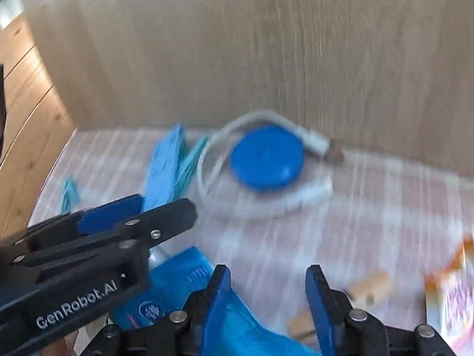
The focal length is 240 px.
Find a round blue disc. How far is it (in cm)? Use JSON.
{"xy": [267, 157], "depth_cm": 14.9}
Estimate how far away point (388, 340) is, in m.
0.062
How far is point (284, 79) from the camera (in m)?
0.128
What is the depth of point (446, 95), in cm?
9.3
